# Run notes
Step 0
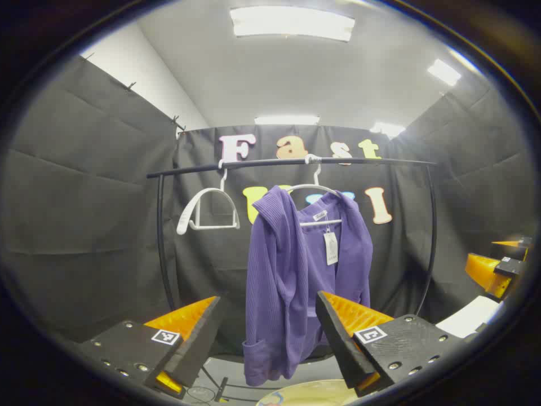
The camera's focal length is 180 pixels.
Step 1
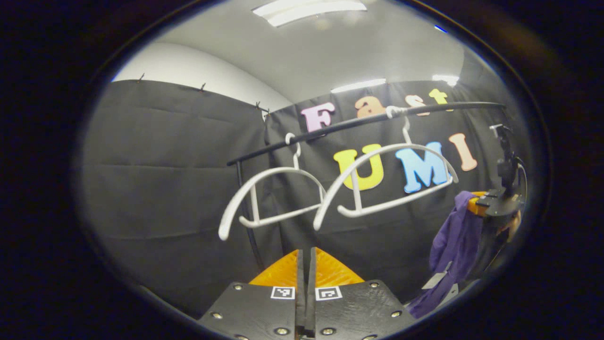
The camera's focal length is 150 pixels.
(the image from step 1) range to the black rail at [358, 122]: 279 millimetres
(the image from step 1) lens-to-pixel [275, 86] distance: 2438 millimetres
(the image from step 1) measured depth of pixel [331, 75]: 2047 millimetres
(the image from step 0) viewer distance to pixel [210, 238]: 1000 millimetres
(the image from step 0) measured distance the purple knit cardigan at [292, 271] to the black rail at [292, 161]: 311 millimetres
